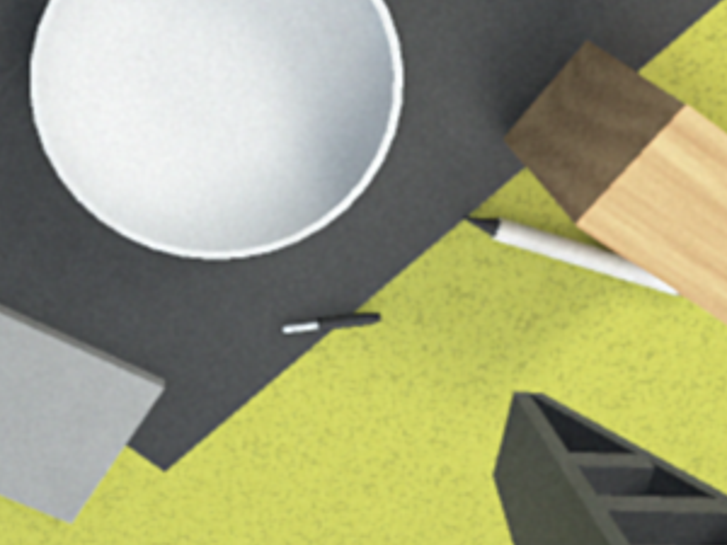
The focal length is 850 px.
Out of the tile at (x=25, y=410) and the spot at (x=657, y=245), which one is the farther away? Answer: tile at (x=25, y=410)
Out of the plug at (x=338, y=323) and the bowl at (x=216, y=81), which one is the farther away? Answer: plug
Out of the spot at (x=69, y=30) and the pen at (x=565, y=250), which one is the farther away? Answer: pen at (x=565, y=250)
